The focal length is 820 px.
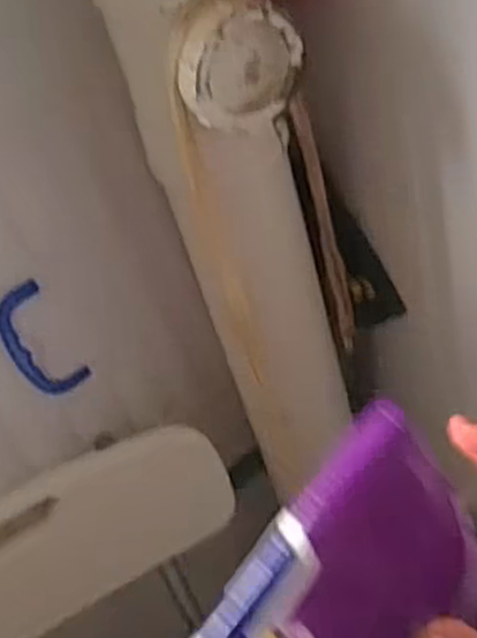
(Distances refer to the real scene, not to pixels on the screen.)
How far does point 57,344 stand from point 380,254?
1.060 feet

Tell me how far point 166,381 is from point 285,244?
0.23m

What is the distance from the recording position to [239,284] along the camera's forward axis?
0.70 metres

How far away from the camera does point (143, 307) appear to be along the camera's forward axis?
2.736 ft

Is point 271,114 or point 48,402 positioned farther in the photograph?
point 48,402

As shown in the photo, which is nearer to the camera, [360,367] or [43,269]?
[43,269]

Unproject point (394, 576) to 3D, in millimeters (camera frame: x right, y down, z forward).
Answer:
(67, 109, 362)

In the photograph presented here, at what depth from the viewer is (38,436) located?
82.4cm

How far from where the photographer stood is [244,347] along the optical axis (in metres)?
0.73

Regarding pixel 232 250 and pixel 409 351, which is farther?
pixel 409 351

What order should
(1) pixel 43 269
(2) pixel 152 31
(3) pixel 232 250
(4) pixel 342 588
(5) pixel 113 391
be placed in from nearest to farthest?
(4) pixel 342 588 < (2) pixel 152 31 < (3) pixel 232 250 < (1) pixel 43 269 < (5) pixel 113 391

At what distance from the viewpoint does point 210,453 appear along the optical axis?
2.856 feet

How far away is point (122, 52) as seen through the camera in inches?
23.29

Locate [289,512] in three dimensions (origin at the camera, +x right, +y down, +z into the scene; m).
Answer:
(0.021, 0.077, 0.341)

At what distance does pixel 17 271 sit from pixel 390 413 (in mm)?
491

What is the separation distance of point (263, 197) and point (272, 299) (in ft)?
0.39

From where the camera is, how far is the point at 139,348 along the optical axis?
33.25 inches

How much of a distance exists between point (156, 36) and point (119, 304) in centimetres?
32.7

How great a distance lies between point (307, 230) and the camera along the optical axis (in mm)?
750

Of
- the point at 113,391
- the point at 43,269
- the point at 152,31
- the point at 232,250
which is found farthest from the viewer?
the point at 113,391

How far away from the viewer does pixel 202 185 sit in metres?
0.62

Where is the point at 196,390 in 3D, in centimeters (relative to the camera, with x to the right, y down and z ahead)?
(-4.4, 7.4, 88.4)

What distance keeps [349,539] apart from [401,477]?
33 mm
